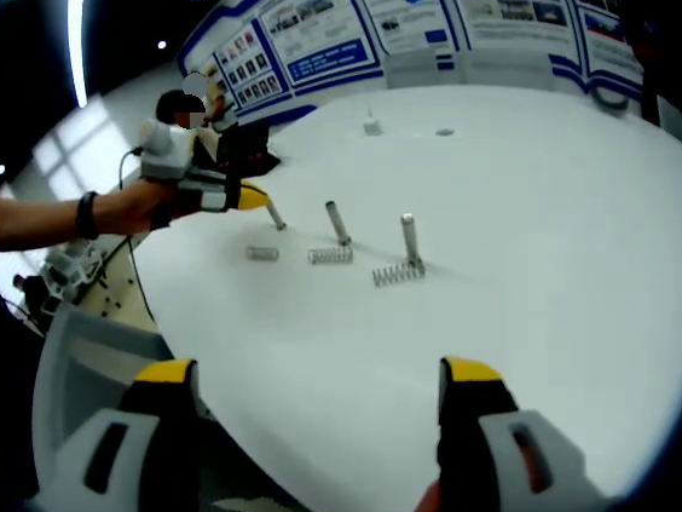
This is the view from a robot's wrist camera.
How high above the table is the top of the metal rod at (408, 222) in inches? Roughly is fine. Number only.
2

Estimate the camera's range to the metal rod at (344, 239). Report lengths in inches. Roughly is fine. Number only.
12

